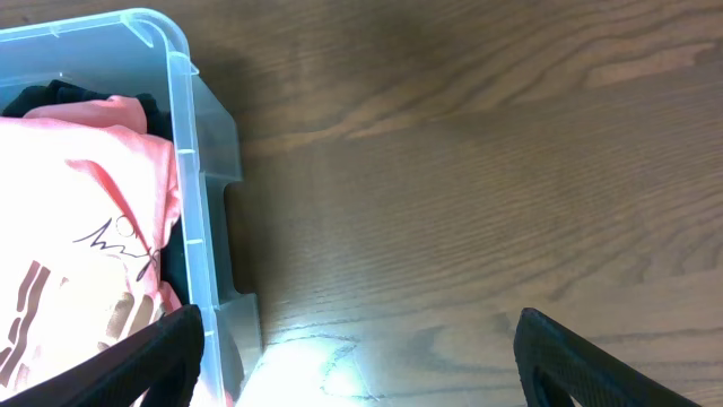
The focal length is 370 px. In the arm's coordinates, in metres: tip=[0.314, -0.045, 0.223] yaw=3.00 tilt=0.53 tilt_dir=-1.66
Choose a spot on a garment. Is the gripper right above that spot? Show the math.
Garment: at (92, 209)
Where the gripper would land: (367, 266)
Gap right in the image ≈ -0.139 m
Gap up in the image ≈ 0.039 m
Image right, in the arm's axes = (cos(yaw), sin(yaw)) = (cos(3.00), sin(3.00)) = (-0.990, 0.141)
Image up, in the arm's axes = (-sin(yaw), cos(yaw)) = (-0.141, -0.990)
Move = gap right × image right + gap up × image up = -0.139 × (-0.990, 0.141) + 0.039 × (-0.141, -0.990) = (0.132, -0.058) m
Target = tip + move = (0.314, -0.045) + (0.132, -0.058) = (0.446, -0.103) m
Length of the move = √(0.132² + (-0.058)²) = 0.144 m
Lined up (within 0.02 m)? 0.144 ≥ 0.02, so no
